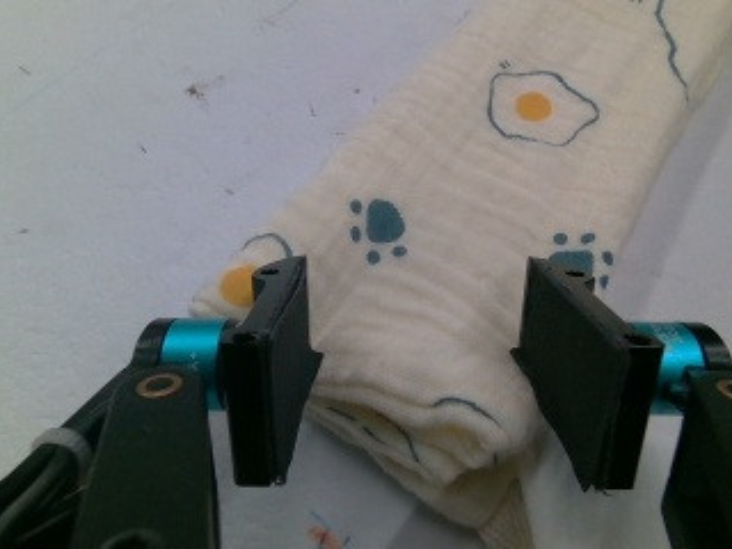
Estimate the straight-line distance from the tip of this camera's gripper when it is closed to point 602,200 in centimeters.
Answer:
6.1

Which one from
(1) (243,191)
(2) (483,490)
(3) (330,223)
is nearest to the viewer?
(2) (483,490)

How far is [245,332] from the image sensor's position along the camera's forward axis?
7.1cm

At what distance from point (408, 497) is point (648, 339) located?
5.4cm

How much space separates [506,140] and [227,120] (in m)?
0.085

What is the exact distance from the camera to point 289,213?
11.0cm

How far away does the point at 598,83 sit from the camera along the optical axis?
0.154 m

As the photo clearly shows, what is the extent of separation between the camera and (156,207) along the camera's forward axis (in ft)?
0.453

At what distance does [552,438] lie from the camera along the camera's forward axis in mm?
91

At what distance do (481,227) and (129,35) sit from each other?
143mm

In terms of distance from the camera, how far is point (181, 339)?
78 mm

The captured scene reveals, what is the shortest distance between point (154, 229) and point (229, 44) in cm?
7.8

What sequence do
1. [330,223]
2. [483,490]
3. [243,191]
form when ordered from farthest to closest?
[243,191] → [330,223] → [483,490]

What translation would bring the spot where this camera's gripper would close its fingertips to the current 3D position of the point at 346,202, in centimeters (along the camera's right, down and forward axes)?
(-1.5, -2.4, 0.2)

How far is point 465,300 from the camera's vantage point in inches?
4.08

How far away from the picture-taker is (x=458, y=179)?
127 mm

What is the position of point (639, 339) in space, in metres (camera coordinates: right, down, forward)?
(0.038, 0.009, 0.068)

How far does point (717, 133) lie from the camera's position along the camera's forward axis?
6.15 inches

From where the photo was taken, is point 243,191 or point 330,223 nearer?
point 330,223

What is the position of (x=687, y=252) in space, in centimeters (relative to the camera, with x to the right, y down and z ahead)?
(8.8, -0.6, 13.5)

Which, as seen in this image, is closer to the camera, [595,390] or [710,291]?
[595,390]

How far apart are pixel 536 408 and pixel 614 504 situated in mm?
36

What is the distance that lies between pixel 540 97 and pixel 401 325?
0.093 meters

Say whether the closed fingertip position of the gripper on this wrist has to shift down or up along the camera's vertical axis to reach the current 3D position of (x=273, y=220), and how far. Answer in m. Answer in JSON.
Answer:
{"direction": "up", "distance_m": 0.019}

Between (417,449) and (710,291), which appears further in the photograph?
(710,291)

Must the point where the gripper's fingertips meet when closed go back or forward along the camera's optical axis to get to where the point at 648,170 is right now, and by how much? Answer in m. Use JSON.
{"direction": "forward", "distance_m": 0.025}

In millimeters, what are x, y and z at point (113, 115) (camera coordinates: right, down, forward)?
(-79, -50, 155)
